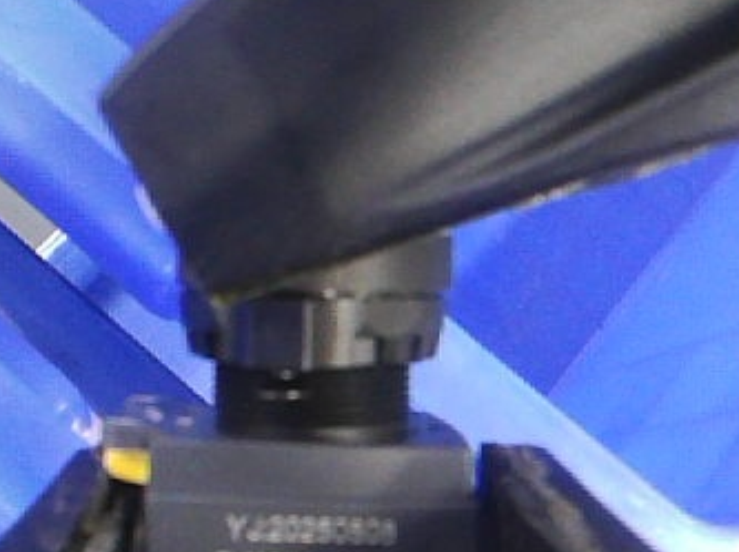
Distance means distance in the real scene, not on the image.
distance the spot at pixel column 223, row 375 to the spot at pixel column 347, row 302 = 1.5 cm
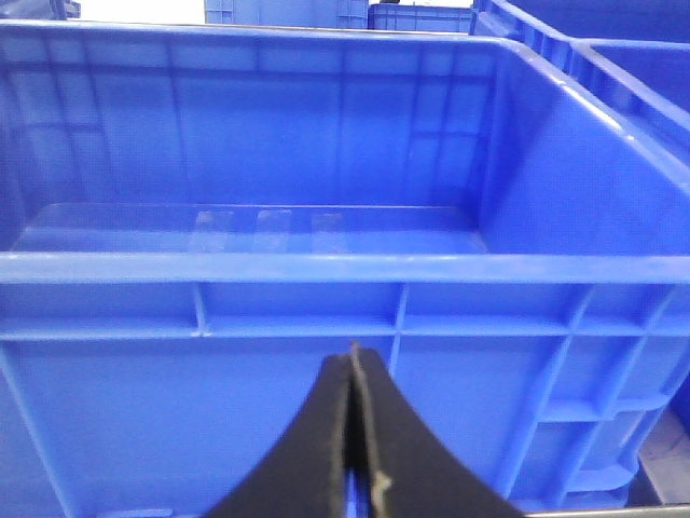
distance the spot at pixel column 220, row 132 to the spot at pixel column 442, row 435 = 31.8 cm
